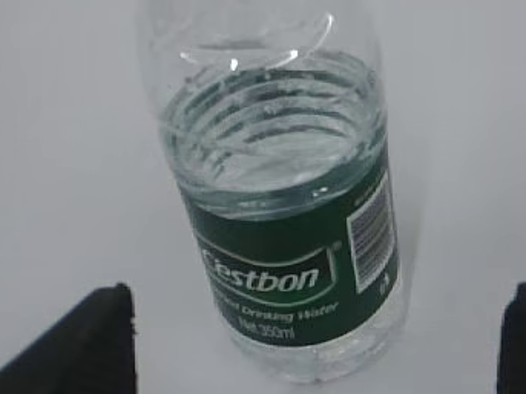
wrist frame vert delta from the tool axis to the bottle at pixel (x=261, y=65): 1.6 cm up.
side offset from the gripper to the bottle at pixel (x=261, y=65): 1.1 cm to the left.
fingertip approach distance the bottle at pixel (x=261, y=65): 7.8 cm.
